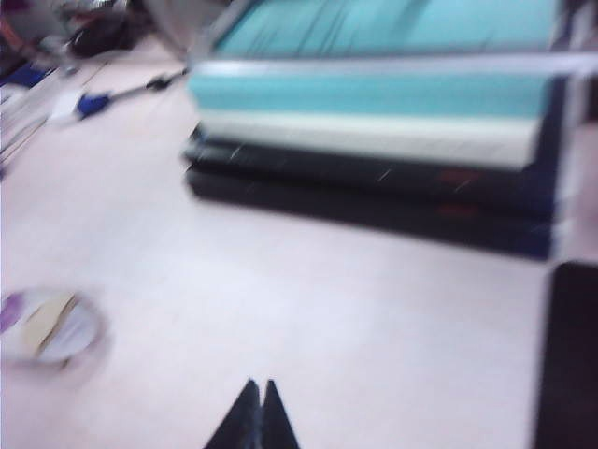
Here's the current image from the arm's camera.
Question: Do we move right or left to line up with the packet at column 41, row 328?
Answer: I'd say left.

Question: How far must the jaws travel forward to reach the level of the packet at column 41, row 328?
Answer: 15.2 cm from the fingertips.

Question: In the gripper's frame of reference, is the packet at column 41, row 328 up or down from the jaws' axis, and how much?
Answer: It's 13.9 cm down.

